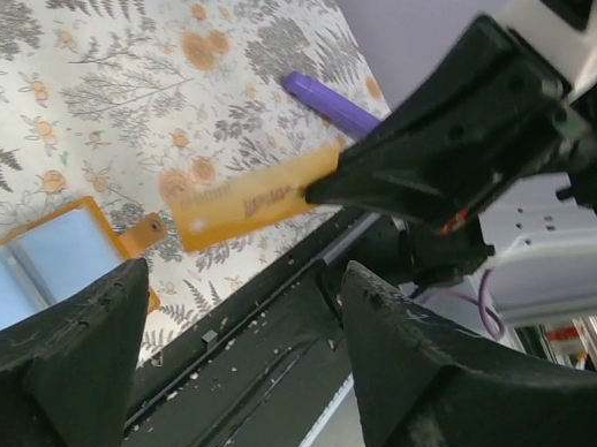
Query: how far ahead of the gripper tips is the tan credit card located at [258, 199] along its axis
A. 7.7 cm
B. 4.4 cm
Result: A
